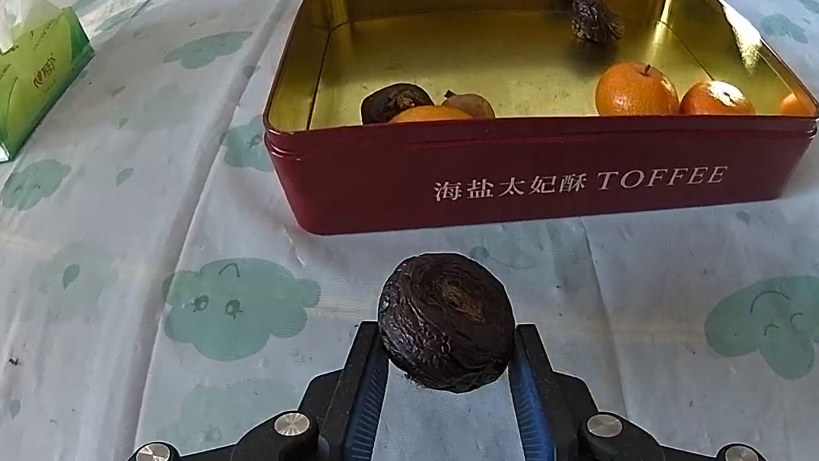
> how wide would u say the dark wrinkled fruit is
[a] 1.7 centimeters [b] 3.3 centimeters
b
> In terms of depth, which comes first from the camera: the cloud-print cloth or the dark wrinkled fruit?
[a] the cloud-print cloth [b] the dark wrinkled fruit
b
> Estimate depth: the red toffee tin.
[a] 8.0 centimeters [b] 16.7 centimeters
b
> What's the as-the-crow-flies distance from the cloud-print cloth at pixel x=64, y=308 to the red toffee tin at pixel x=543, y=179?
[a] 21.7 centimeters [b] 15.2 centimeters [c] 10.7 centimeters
a
